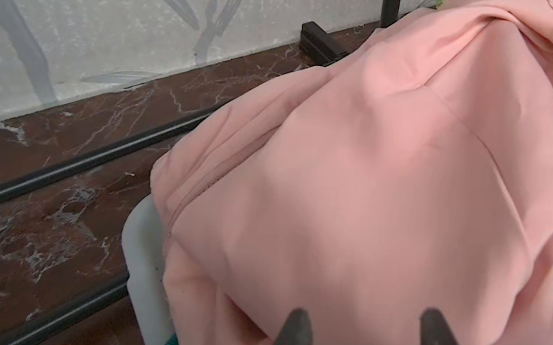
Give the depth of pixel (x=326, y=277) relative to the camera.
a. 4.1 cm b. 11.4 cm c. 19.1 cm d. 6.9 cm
c. 19.1 cm
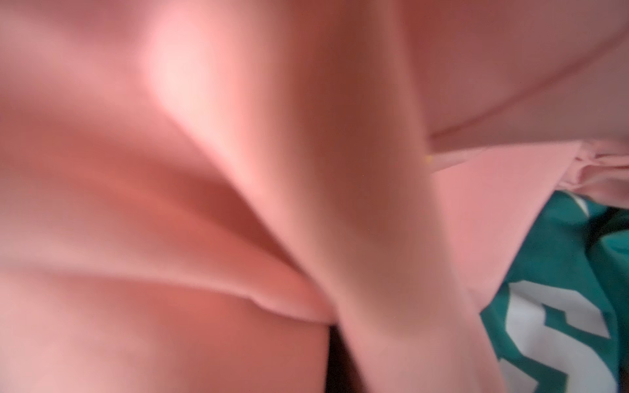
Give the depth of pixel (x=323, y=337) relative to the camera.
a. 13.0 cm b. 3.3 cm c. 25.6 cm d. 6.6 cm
d. 6.6 cm
